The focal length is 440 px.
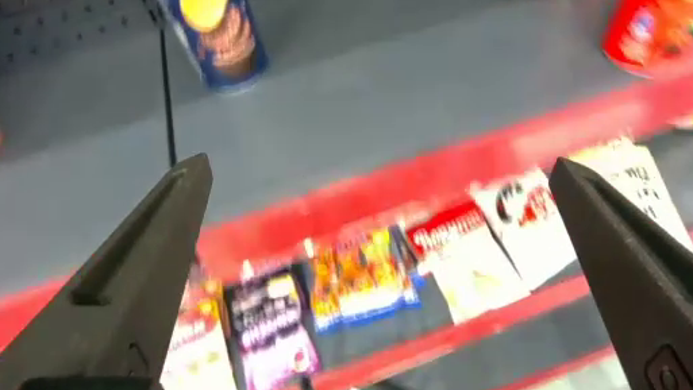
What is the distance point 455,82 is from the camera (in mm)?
364

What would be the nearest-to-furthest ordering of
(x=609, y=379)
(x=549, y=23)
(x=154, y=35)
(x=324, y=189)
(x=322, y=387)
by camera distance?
(x=324, y=189) → (x=549, y=23) → (x=154, y=35) → (x=322, y=387) → (x=609, y=379)

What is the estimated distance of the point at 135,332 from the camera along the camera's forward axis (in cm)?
8.2

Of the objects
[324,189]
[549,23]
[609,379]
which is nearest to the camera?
[324,189]

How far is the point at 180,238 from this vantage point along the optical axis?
10.4 cm

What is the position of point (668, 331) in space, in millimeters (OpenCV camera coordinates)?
(58, 24, 79)

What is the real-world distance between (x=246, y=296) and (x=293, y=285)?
77mm

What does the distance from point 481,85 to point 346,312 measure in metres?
0.406

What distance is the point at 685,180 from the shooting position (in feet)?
2.433

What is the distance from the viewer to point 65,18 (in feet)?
1.528

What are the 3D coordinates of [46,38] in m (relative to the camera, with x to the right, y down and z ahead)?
(-0.321, -0.168, 0.477)

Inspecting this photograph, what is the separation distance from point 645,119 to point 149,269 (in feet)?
1.258

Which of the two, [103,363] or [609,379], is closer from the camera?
[103,363]

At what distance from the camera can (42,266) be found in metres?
0.314

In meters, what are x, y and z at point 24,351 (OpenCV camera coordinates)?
(-0.050, 0.024, 0.070)

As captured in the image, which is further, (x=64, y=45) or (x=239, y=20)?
(x=64, y=45)

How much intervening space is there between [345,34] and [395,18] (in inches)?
2.05

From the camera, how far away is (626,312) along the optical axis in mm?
91

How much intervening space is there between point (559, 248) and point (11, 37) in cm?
75.5

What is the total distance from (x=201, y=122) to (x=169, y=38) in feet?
0.492

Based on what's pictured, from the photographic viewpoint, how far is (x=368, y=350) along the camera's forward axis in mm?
641

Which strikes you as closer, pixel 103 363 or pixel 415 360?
pixel 103 363

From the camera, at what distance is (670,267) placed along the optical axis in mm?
86
